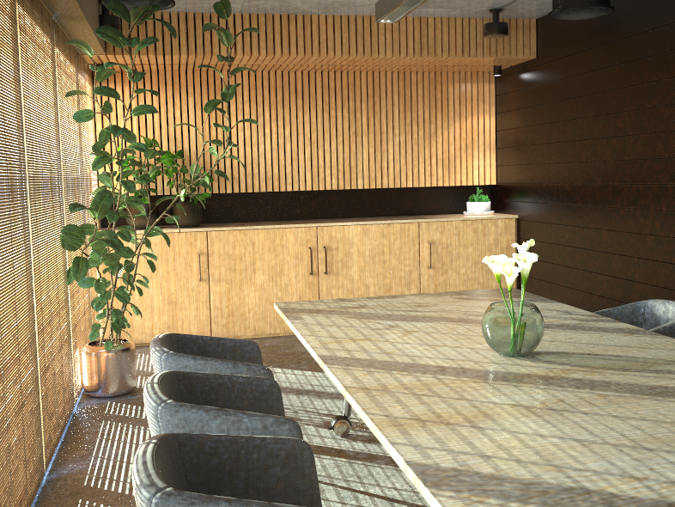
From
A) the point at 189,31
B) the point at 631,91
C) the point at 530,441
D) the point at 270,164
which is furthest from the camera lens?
the point at 270,164

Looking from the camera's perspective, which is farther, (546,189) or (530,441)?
(546,189)

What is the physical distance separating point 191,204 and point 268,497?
19.9 ft

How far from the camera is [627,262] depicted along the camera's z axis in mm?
6987

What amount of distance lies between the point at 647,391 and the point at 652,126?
415cm

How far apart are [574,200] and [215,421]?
5.75m

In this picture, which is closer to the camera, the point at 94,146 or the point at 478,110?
the point at 94,146

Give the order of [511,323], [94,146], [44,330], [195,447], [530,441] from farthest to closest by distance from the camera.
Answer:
[94,146], [44,330], [511,323], [195,447], [530,441]

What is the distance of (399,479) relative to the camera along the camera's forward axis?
14.9 feet

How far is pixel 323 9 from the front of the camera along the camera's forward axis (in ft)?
25.2

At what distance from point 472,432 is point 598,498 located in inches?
23.5

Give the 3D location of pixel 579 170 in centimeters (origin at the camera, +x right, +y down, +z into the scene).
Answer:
(247, -85, 773)

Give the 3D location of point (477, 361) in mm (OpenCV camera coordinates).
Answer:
(649, 501, 3547)

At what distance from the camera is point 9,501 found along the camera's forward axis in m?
3.75

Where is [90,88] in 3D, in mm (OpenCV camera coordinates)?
(-2727, -1827, 8405)

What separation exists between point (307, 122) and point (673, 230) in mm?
4479

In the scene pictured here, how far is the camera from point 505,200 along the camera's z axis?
377 inches

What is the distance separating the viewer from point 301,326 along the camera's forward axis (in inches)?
176

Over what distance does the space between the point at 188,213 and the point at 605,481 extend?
6.87 metres

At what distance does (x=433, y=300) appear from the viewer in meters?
5.28

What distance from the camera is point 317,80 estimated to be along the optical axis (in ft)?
30.0

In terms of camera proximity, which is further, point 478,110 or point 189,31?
point 478,110

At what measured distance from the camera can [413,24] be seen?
26.9ft
